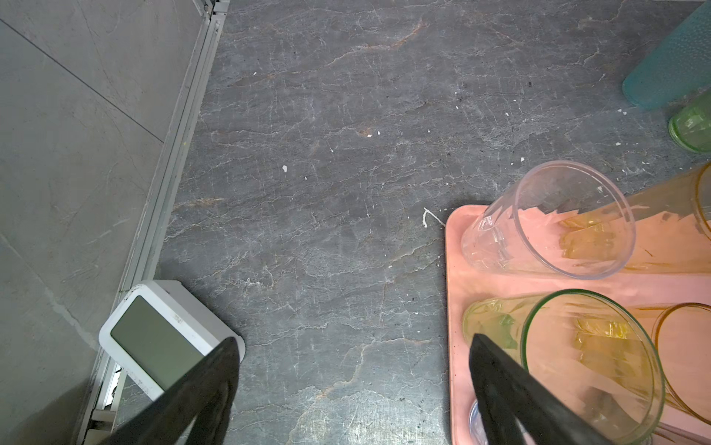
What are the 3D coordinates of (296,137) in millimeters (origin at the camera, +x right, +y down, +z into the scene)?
(-86, -101, 368)

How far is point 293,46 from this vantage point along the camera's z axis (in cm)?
41.5

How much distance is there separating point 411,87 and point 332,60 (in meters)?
0.135

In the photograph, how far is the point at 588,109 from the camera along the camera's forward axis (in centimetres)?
36.6

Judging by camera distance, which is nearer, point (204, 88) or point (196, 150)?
point (196, 150)

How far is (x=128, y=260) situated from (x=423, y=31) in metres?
0.572

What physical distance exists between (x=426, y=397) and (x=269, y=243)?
0.819ft

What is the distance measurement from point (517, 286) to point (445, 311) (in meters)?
0.091

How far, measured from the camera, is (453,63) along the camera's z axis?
0.394 m

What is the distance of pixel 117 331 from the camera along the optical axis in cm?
26.0

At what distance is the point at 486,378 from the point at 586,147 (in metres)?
0.409

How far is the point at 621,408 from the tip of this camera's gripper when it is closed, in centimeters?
20.1

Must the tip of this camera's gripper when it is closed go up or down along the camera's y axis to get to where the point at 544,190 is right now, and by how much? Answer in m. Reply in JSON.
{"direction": "up", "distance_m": 0.068}

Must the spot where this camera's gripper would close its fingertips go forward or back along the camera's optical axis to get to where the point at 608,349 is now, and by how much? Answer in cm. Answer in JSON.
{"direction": "forward", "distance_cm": 8.6}

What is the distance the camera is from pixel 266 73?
401 millimetres

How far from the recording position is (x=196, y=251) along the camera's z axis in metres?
0.328

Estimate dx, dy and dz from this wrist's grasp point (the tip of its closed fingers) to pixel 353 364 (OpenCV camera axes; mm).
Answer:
(-1, 113, 192)

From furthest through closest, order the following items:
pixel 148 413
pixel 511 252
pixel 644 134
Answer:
pixel 644 134, pixel 511 252, pixel 148 413

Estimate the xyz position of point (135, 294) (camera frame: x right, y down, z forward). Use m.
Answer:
(-0.236, 0.084, 0.268)

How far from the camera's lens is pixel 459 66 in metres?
0.392

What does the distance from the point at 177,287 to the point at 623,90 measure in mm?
667

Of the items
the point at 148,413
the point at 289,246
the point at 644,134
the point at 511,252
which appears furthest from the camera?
the point at 644,134

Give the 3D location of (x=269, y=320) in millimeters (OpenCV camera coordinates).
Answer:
(-103, 124, 301)

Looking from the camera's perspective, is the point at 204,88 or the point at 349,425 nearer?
the point at 349,425

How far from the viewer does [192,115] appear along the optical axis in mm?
388

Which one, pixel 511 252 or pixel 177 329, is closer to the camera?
pixel 511 252

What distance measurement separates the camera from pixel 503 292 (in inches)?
11.73
